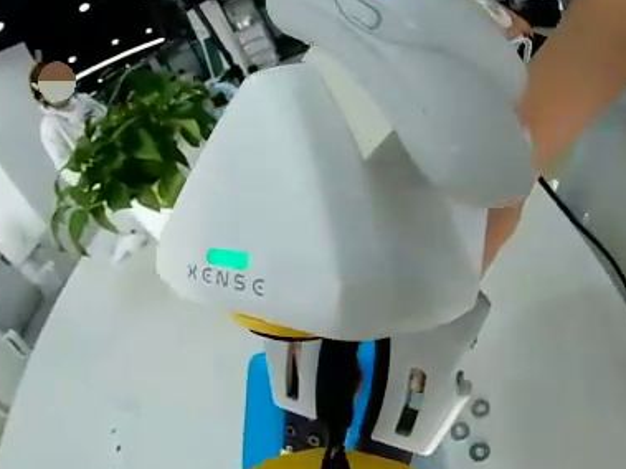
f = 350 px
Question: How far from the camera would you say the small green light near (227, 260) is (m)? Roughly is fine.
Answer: 0.06 meters.

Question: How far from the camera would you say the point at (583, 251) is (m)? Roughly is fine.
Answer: 0.28 meters.

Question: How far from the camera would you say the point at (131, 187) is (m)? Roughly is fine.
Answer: 0.55 meters.

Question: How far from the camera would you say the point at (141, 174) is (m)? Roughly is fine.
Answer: 0.55 meters.

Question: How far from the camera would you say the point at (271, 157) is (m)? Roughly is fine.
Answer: 0.06 meters.

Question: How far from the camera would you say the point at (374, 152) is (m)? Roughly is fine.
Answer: 0.05 meters.

